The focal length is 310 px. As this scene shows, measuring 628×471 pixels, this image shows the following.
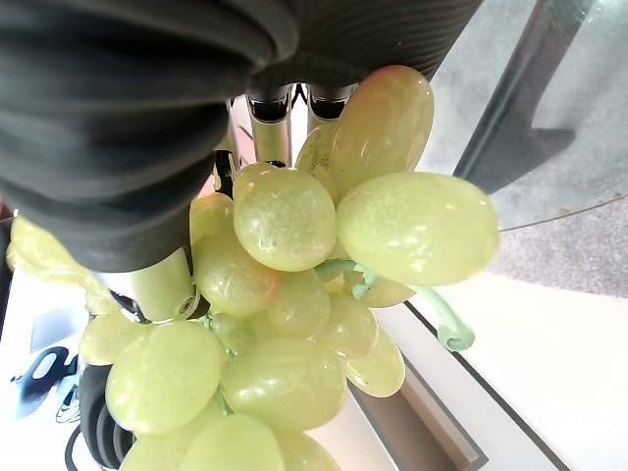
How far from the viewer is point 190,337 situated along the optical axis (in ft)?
0.262

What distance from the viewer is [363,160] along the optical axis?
75mm

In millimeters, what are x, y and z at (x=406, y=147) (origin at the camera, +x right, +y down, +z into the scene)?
(25, -24, 73)

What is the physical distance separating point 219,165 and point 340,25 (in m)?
0.070

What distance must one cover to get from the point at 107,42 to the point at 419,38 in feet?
0.193

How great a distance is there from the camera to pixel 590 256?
816 mm

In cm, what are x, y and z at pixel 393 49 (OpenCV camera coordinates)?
(2.0, -4.3, 6.7)

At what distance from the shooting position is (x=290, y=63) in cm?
6.6

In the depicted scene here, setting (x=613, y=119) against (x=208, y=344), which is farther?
(x=613, y=119)

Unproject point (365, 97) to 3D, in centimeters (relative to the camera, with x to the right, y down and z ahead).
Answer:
(1.5, -3.5, 7.2)

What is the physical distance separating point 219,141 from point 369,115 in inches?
1.38

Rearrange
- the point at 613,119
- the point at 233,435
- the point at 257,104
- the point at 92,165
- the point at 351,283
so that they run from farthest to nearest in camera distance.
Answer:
the point at 613,119, the point at 257,104, the point at 351,283, the point at 233,435, the point at 92,165

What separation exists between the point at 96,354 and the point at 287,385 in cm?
5.7

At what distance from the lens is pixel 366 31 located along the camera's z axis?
2.41 inches

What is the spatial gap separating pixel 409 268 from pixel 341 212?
2.0 centimetres

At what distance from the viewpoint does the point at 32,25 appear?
0.036 meters

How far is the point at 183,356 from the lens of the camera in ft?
0.251

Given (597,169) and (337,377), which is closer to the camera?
(337,377)

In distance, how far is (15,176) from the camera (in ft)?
0.140

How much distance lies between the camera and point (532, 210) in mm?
529

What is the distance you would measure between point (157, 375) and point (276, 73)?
0.074 m

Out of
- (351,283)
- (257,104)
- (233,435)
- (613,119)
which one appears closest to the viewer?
(233,435)

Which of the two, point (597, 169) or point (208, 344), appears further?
point (597, 169)
